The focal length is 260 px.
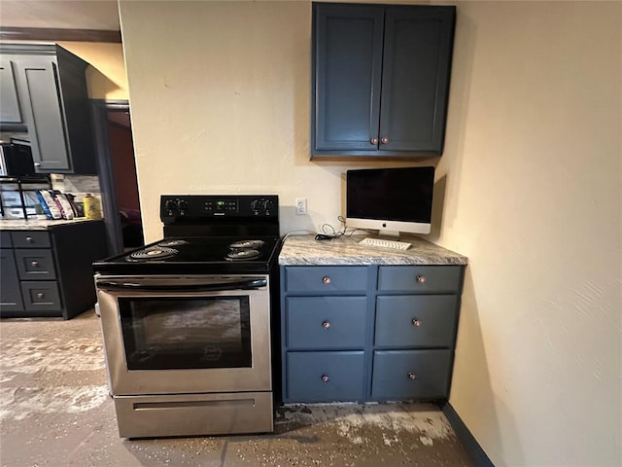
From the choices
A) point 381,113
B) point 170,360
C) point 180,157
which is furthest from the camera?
point 180,157

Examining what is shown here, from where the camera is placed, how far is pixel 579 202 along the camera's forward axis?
81cm

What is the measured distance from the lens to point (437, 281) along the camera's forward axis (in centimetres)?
137

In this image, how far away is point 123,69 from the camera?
256 cm

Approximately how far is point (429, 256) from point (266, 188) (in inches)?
44.4

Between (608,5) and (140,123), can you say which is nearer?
(608,5)

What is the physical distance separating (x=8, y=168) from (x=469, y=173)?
145 inches

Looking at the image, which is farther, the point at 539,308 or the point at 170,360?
the point at 170,360

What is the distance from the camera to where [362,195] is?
1.70 meters

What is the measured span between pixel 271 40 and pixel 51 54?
204 centimetres

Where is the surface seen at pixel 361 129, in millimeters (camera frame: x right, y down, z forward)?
(289, -597, 1527)

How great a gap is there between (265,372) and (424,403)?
3.29 ft

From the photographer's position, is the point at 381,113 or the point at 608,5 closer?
the point at 608,5

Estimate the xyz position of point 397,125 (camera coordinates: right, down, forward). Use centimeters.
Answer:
(49, -62, 151)

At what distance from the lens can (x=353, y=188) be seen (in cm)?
172

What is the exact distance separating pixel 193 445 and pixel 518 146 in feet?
6.52

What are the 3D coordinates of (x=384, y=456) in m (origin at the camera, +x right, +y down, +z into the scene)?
(0.35, 1.07, 1.27)

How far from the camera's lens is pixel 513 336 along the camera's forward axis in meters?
1.06

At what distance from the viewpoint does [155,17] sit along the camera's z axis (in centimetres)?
162

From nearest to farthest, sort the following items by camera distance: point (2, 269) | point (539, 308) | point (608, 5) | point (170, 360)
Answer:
1. point (608, 5)
2. point (539, 308)
3. point (170, 360)
4. point (2, 269)

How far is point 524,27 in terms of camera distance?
1001 mm

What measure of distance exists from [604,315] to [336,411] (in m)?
1.31

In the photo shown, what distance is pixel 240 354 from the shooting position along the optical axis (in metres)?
1.27
